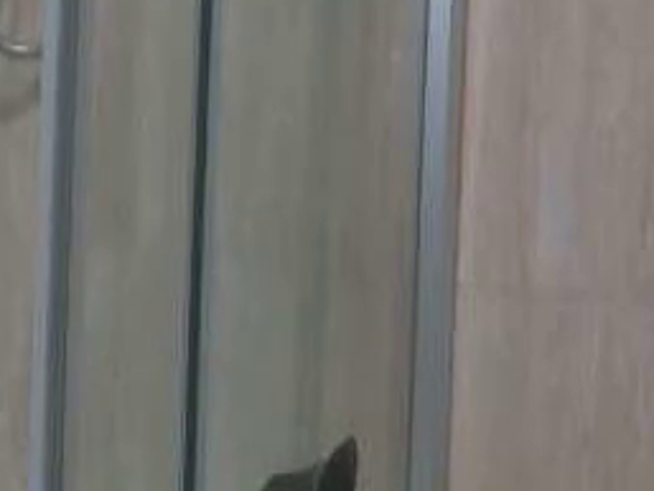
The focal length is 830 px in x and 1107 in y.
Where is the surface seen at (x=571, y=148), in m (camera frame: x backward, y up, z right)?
(-0.731, 0.066, 0.220)

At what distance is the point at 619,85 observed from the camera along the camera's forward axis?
0.718 m

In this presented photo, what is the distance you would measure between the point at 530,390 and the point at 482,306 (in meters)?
0.071

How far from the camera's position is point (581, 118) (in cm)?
72.9

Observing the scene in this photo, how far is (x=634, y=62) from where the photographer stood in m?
0.714

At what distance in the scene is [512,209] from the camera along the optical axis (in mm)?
743

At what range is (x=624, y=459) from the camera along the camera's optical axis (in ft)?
2.220

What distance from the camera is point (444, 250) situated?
71.5 cm

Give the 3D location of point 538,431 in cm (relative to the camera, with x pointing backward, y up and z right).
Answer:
(-70.7, -12.3, 18.2)

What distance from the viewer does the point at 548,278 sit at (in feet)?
2.372

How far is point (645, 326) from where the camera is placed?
0.682 m

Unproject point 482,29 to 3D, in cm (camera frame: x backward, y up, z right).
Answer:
(-76.7, 15.3, 14.4)

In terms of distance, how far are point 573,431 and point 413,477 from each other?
0.142 meters

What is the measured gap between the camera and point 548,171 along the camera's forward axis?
0.737m
